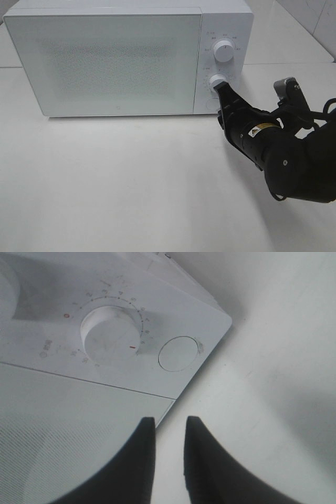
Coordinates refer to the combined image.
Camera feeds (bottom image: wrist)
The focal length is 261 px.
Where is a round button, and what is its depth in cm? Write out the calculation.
Position in the image: (179, 354)
Opposite edges: (164, 370), (191, 337)
Apparent size = sqrt((191 - 164)^2 + (370 - 337)^2) = 43 px
True size ≈ 3.6 cm
Depth = focal length * true size / apparent size = 261 * 3.6 / 43 = 21.9 cm
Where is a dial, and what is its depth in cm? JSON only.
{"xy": [111, 336], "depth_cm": 17.0}
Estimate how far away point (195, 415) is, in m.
0.250
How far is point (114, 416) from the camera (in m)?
0.240
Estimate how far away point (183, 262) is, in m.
0.351
